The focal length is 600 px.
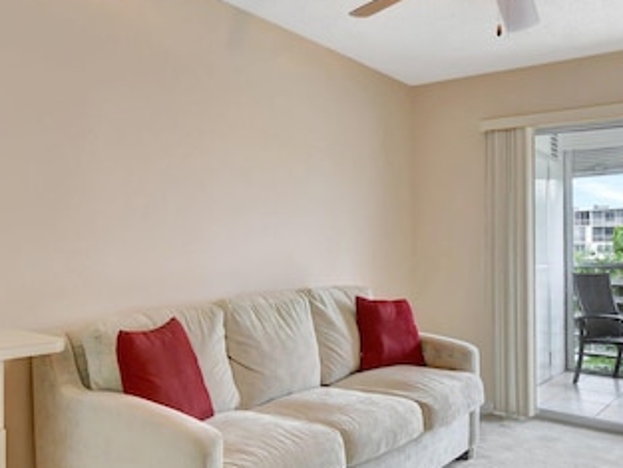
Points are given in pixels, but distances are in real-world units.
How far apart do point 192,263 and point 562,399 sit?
2.94 m

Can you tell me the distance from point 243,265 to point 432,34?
1829 millimetres

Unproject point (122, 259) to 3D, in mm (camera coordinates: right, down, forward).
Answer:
(-883, 124, 2801)

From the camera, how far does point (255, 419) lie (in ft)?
8.15

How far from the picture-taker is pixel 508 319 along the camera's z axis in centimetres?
434

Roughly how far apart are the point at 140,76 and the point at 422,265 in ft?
9.14

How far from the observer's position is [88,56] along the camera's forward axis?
2.69m

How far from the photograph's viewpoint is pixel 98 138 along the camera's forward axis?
8.93 ft

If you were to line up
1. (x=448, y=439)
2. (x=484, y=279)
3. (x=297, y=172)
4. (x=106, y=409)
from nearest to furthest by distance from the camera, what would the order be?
(x=106, y=409), (x=448, y=439), (x=297, y=172), (x=484, y=279)

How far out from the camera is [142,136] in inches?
114

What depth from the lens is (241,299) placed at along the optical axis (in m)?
3.15

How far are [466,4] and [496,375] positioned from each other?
2.61 metres

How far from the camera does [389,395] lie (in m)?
2.96

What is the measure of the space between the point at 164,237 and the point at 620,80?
10.3 ft

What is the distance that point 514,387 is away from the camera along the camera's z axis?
14.1ft

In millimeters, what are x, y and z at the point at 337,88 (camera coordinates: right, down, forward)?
(181, -1000, 4143)

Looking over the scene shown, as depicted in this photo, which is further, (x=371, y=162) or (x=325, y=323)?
(x=371, y=162)

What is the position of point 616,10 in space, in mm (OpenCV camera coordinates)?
(1680, -1226, 3284)

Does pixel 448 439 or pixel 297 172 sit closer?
pixel 448 439

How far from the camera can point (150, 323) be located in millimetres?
2634

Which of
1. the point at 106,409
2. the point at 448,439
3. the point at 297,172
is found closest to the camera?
the point at 106,409

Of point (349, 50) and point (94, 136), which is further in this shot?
point (349, 50)

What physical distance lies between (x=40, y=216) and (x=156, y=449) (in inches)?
45.5
